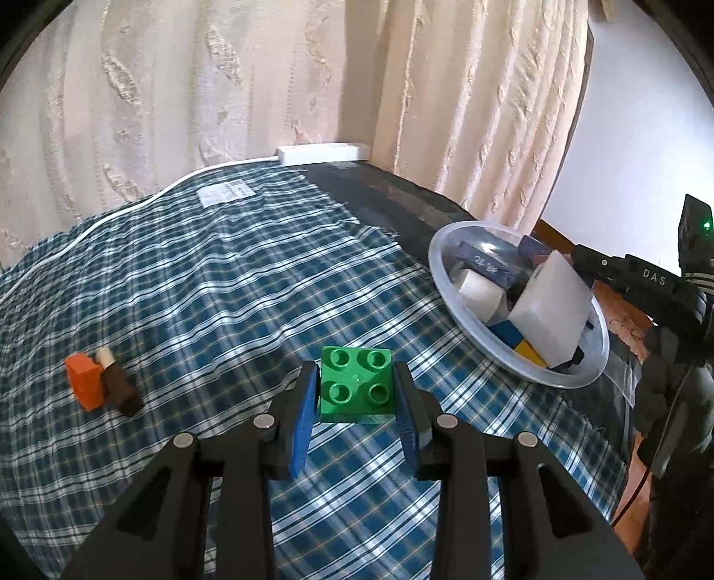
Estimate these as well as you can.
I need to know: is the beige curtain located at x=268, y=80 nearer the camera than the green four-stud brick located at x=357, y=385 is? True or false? false
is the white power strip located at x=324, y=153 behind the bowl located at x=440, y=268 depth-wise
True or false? true
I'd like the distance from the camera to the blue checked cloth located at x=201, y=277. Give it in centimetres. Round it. I'd say 22 centimetres.
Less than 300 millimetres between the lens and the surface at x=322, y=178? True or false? false
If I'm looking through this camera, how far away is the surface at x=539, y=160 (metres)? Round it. Approximately 0.89 metres.
